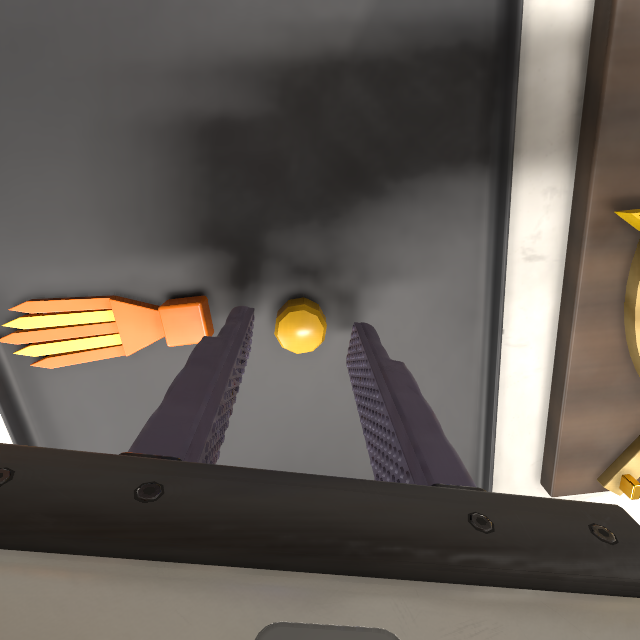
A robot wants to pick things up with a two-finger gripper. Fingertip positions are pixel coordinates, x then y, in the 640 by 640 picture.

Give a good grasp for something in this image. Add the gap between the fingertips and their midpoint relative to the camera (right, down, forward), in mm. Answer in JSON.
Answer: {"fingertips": [[255, 323], [344, 323]], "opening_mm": 52, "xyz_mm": [-11, 2, 231]}

